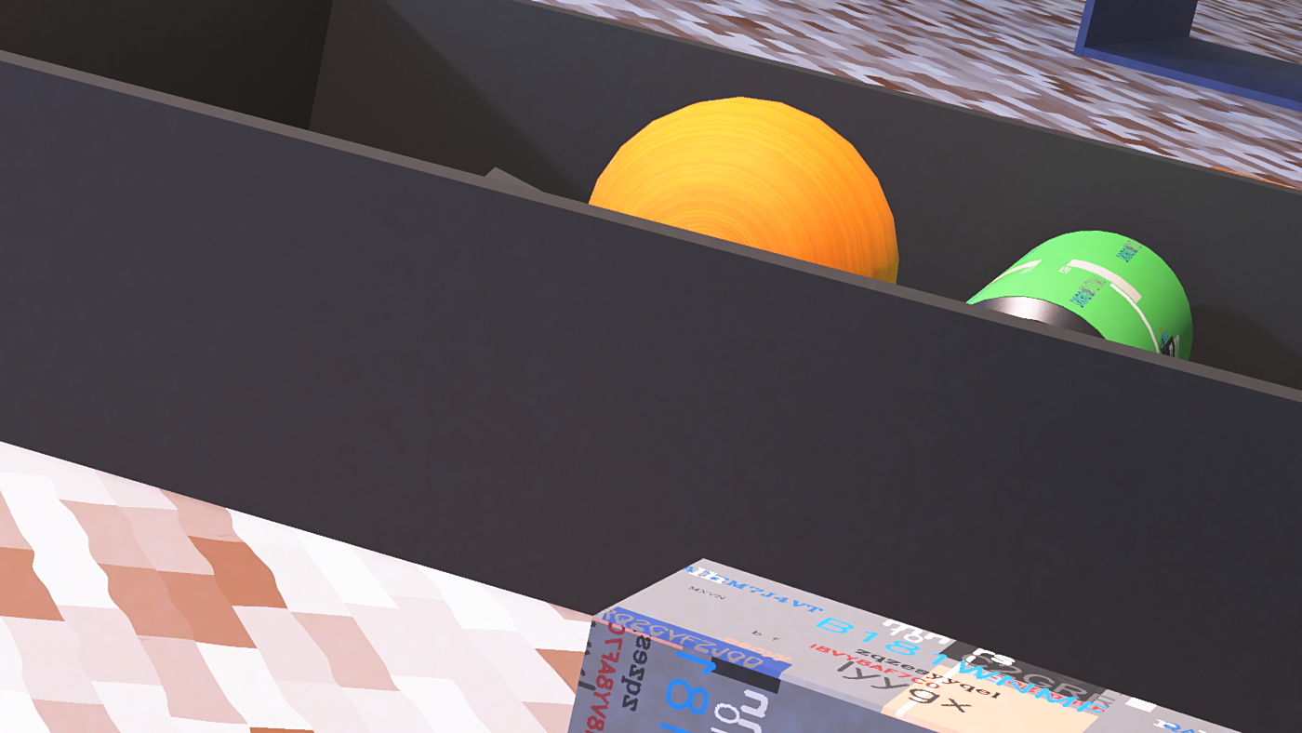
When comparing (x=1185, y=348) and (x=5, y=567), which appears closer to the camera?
(x=5, y=567)

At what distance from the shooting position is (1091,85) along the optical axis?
1.695 m

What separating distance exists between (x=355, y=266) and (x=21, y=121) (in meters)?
0.074

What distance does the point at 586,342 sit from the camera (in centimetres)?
57.9

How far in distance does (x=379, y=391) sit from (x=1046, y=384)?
129 millimetres

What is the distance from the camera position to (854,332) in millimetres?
564

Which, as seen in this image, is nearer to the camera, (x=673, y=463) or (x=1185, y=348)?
(x=673, y=463)

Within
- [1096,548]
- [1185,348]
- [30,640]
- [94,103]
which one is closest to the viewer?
[30,640]

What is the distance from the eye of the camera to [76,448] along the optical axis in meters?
0.612

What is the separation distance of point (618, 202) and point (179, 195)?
0.152m

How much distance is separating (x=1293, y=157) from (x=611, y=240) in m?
1.046

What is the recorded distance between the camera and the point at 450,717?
0.517m

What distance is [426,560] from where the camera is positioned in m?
0.595

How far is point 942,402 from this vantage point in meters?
0.562

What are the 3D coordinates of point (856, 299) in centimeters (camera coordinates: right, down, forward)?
(3.8, -1.2, 56.3)

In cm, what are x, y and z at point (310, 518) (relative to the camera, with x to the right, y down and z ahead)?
(-6.6, 3.0, 60.0)

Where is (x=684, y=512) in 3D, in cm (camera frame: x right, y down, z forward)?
(0.6, 2.7, 57.9)

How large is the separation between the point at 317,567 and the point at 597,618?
0.434 feet

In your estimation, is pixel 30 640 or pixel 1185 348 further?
pixel 1185 348

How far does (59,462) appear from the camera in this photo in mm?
611

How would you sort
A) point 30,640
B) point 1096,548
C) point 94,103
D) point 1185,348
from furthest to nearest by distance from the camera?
1. point 1185,348
2. point 94,103
3. point 1096,548
4. point 30,640

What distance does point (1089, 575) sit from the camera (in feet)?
1.835

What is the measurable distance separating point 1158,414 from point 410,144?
15.04 inches
